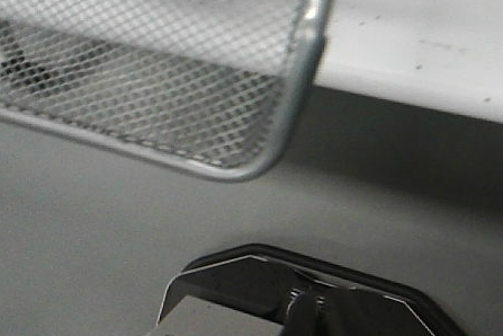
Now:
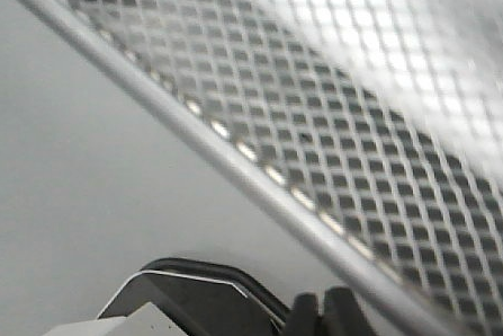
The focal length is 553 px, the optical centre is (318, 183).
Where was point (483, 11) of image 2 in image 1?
out of view
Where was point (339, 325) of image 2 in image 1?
on the gripper
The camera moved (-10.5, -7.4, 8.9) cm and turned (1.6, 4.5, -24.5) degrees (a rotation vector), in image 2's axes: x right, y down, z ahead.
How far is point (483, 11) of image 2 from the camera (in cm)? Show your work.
In image 1: out of view, so can't triangulate
Depth by eye ≈ 18.7 cm
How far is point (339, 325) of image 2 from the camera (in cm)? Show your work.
In image 1: it moves with the camera, so can't triangulate
Depth by eye ≈ 9.6 cm
